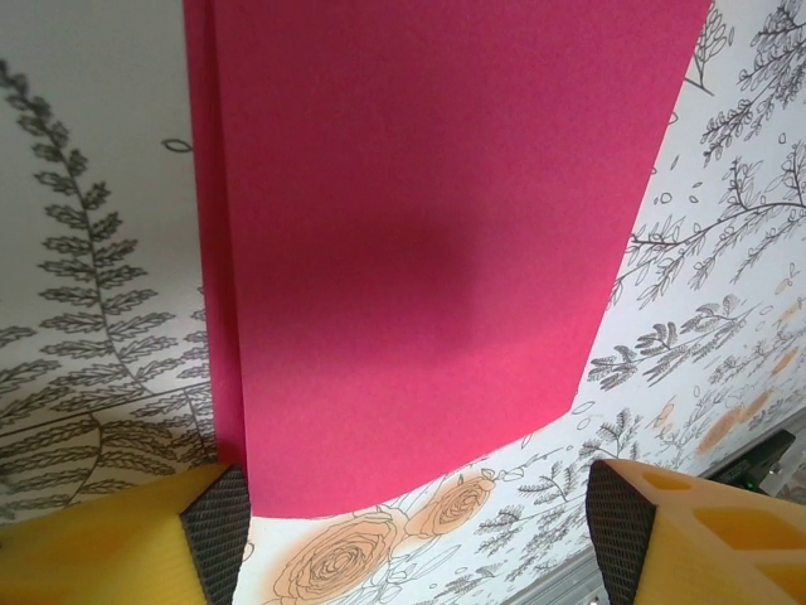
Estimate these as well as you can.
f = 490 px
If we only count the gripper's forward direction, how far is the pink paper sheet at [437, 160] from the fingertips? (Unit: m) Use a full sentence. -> The axial distance from the jaws to the pink paper sheet at [437, 160] is 0.013 meters.
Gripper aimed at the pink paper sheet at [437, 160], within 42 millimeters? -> no
